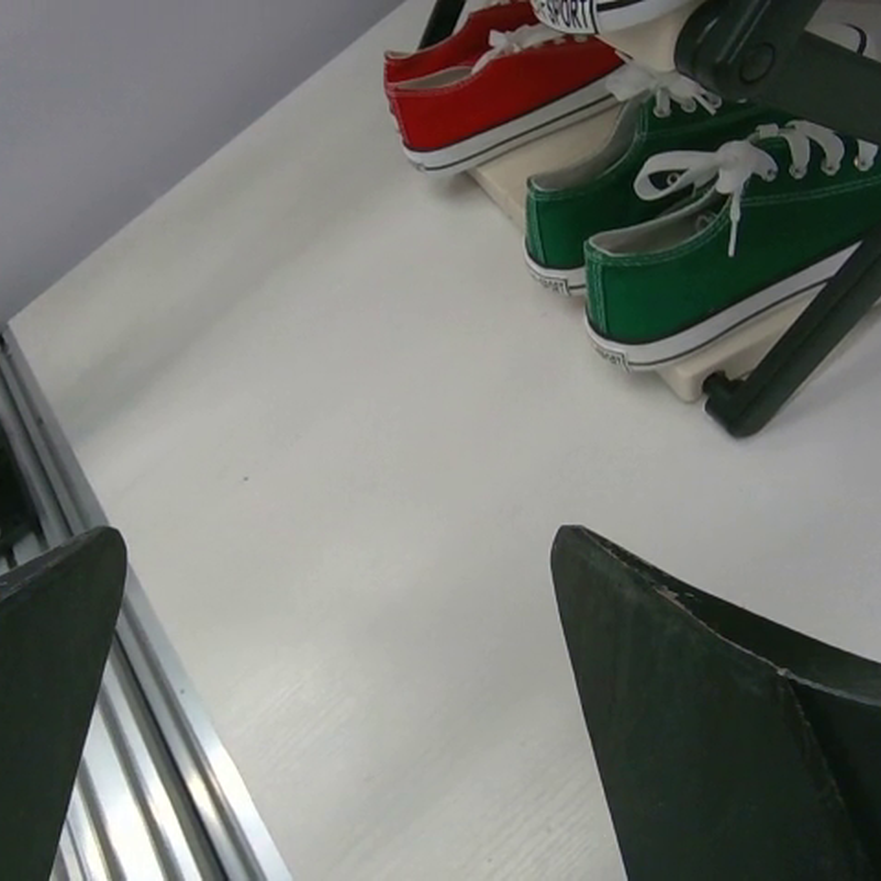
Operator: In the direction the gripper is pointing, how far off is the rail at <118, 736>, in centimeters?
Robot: About 6.7 centimeters
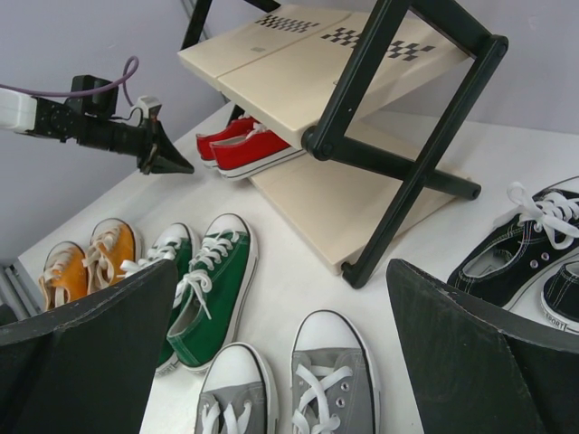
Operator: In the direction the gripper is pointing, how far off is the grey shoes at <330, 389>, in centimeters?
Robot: About 0.7 centimeters
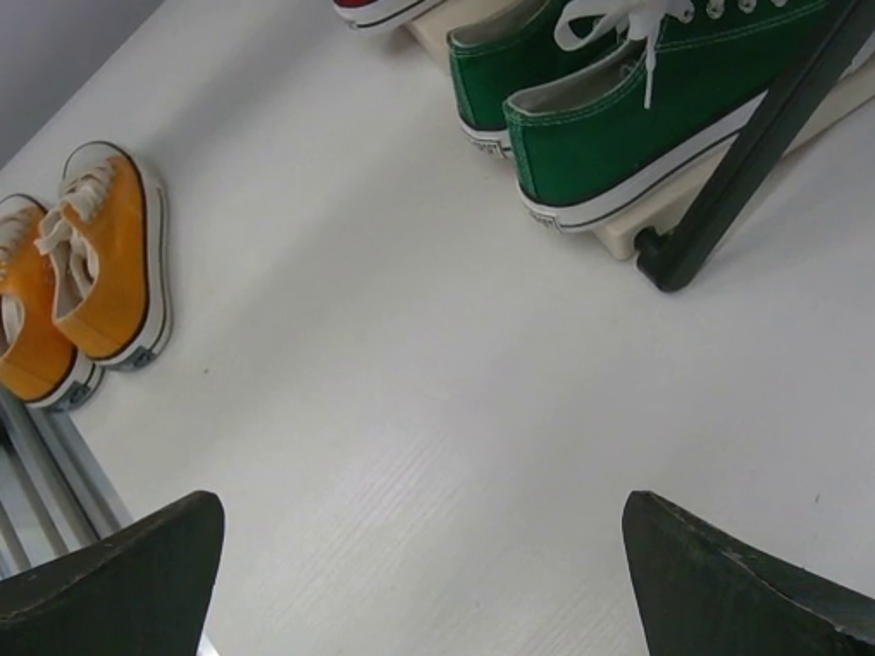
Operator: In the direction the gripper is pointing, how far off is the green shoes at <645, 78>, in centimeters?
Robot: About 25.6 centimeters
